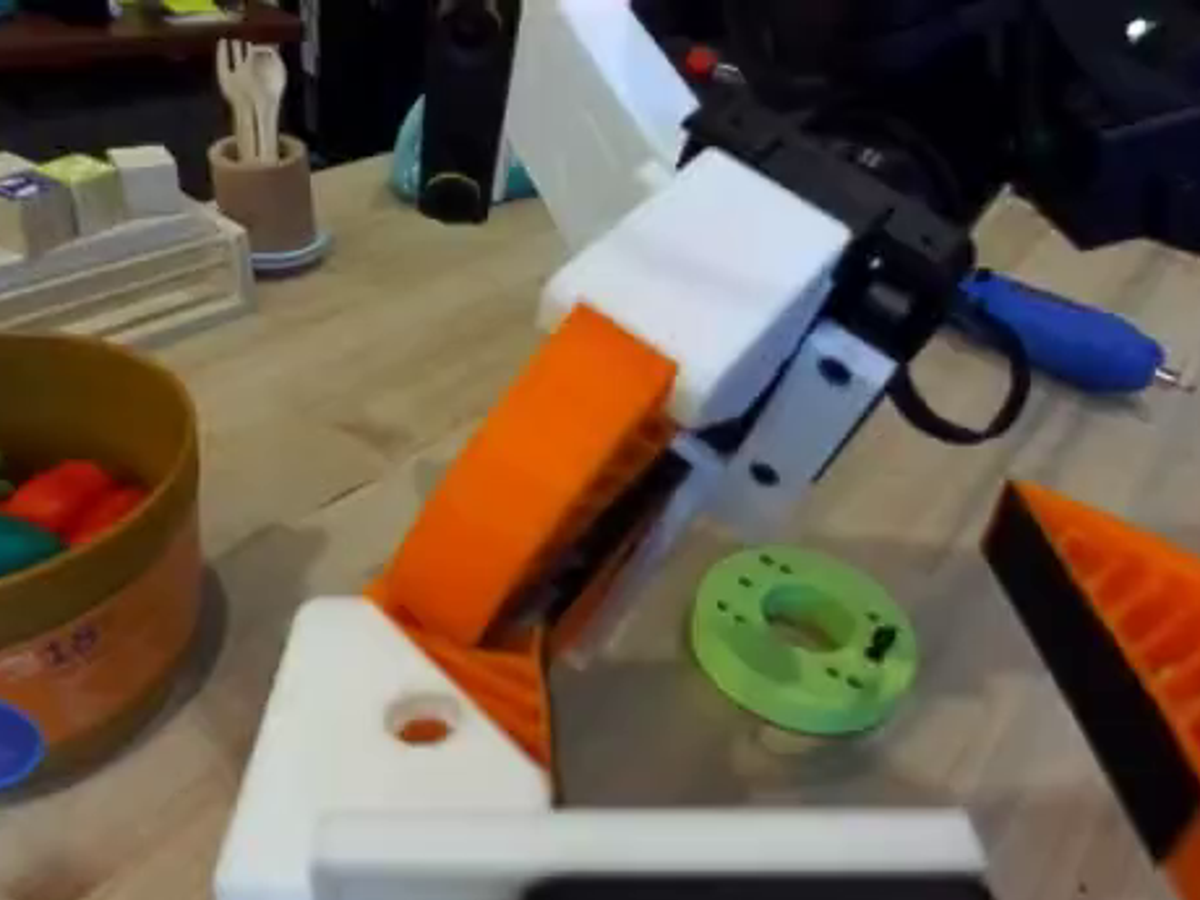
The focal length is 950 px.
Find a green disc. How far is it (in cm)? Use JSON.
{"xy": [802, 637], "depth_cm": 39.5}
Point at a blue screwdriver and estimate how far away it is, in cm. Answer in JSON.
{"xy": [1091, 350], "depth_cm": 57.2}
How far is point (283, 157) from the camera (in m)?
0.61
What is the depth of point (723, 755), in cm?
34.8
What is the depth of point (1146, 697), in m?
0.13
